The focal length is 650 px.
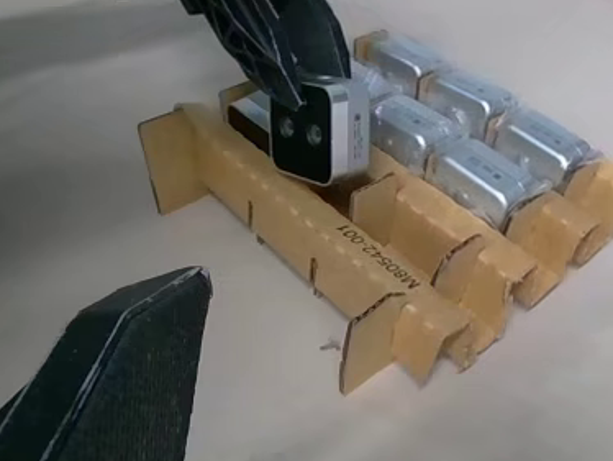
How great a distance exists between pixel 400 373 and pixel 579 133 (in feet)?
0.697

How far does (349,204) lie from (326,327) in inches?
2.11

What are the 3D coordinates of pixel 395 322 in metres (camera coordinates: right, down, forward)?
(0.034, 0.035, 0.243)

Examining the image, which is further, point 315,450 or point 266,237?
point 266,237

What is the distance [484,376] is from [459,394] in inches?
0.57

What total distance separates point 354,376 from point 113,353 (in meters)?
0.187

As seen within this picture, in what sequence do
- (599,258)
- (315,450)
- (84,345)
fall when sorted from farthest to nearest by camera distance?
(599,258)
(315,450)
(84,345)

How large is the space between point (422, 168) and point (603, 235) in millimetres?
94

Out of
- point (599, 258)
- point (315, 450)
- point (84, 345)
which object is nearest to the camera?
point (84, 345)

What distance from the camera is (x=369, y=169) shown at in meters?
0.295

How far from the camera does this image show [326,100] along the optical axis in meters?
0.250

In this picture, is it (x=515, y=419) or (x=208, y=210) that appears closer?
(x=515, y=419)

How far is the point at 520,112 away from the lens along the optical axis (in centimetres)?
31.7

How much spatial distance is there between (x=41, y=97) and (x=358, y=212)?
0.714 feet

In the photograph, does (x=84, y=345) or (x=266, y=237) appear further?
(x=266, y=237)

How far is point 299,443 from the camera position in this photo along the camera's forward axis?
23.8cm

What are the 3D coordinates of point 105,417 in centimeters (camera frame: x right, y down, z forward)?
(-2.0, 1.9, 6.8)

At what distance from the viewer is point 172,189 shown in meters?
0.319

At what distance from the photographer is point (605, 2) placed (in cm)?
51.3

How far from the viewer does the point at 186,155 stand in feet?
1.025

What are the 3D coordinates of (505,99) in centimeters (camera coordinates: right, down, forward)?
(10.2, -6.7, 32.2)

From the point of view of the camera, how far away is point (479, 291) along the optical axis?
0.254m

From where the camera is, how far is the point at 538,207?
270 mm
